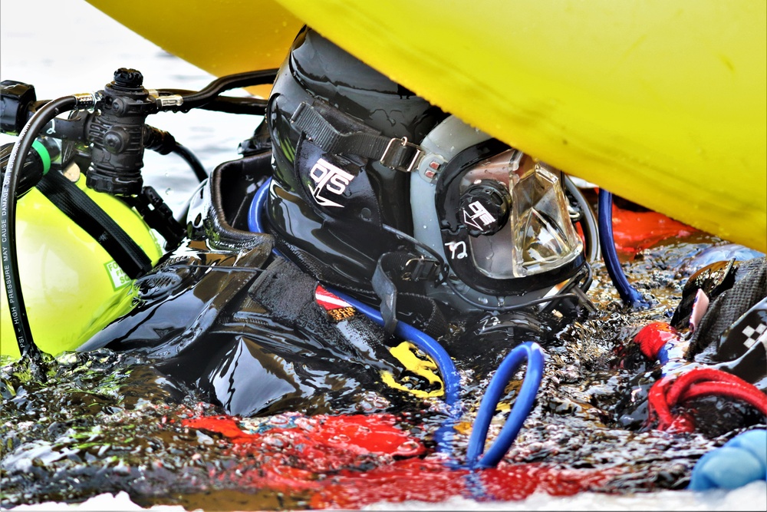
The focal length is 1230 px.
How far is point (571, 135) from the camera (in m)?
0.952
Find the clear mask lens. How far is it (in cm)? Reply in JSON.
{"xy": [528, 219], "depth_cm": 107.8}
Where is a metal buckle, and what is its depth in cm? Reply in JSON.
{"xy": [396, 155], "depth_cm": 103.8}
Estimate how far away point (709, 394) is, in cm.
93.5
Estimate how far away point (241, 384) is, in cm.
101.5
